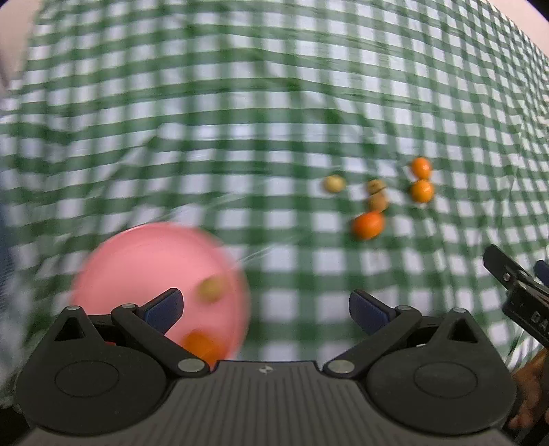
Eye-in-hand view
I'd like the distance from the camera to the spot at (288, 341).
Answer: About 24.8 centimeters.
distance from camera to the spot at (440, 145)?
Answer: About 39.8 centimeters.
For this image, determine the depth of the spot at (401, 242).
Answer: About 32.3 centimeters.
